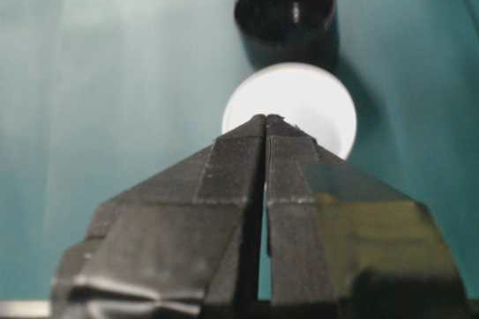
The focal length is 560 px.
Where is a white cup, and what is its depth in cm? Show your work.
Position in the image: (291, 107)
Edge pixels: (234, 91), (355, 117)
Span in pixels = √((355 − 234)² + (117 − 91)²) = 124 px
Actual span ≈ 7.6 cm
Depth = focal length × actual span ÷ span in pixels = 560 × 7.6 ÷ 124 = 34.3 cm
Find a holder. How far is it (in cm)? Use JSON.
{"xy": [284, 15], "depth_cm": 42.2}
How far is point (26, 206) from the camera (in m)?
0.40
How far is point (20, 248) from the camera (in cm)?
38.1
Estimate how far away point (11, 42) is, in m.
0.48
